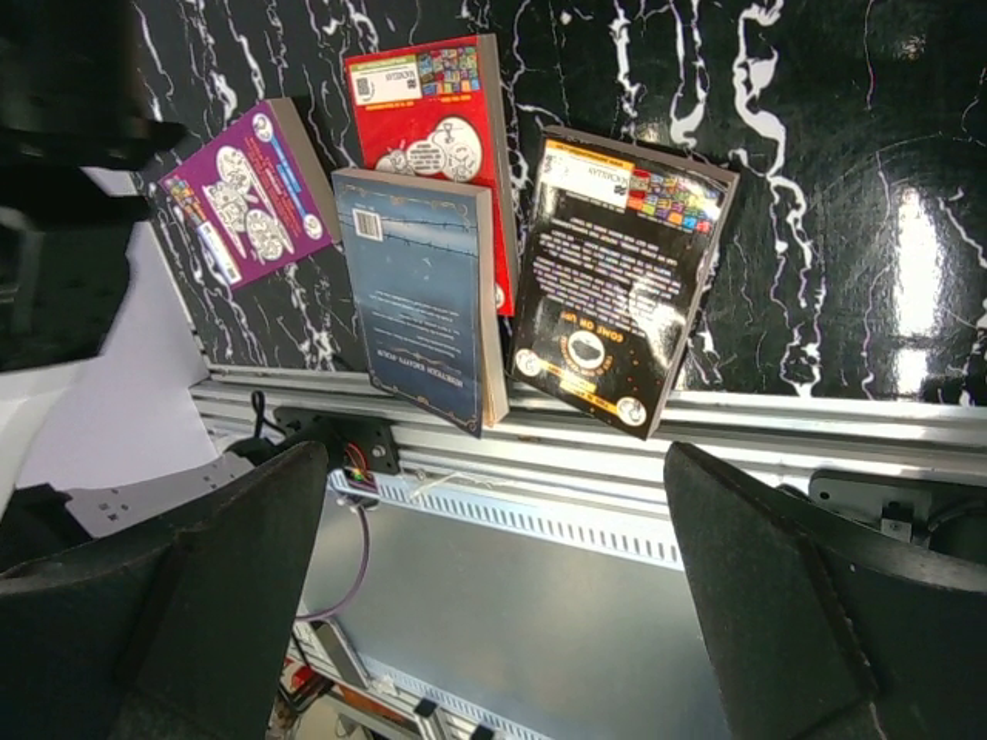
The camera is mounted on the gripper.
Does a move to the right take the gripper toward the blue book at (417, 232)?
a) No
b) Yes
a) No
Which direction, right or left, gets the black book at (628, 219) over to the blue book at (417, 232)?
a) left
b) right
a) left
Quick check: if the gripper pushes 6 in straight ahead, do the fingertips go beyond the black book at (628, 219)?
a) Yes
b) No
b) No
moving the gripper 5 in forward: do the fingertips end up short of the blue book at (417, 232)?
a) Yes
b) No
a) Yes
